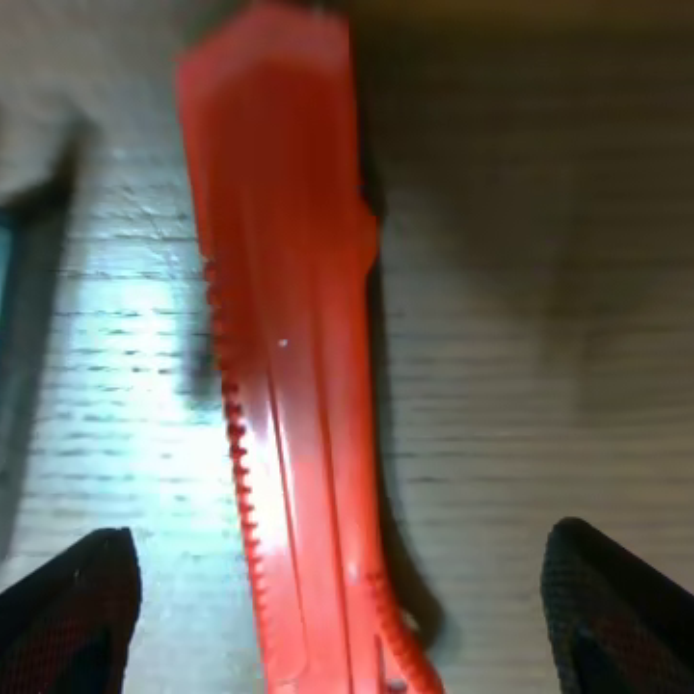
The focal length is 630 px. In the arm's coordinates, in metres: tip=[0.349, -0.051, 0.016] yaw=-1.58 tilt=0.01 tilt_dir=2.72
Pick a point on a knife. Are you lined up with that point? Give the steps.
Knife: at (297, 367)
Going straight down, the gripper lands at: (338, 514)
Error right in the image ≈ -0.006 m
Error up in the image ≈ 0.028 m
Image right, in the arm's axes = (cos(yaw), sin(yaw)) = (cos(-1.58), sin(-1.58)) = (-0.009, -1.000)
Image up, in the arm's axes = (-sin(yaw), cos(yaw)) = (1.000, -0.009)
Move = error right * image right + error up * image up = -0.006 * (-0.009, -1.000) + 0.028 * (1.000, -0.009) = (0.028, 0.006) m
Target = tip + move = (0.349, -0.051) + (0.028, 0.006) = (0.377, -0.045) m
Length of the move = sqrt(0.028^2 + 0.006^2) = 0.029 m
Lined up (within 0.02 m)? 0.029 >= 0.02, so no
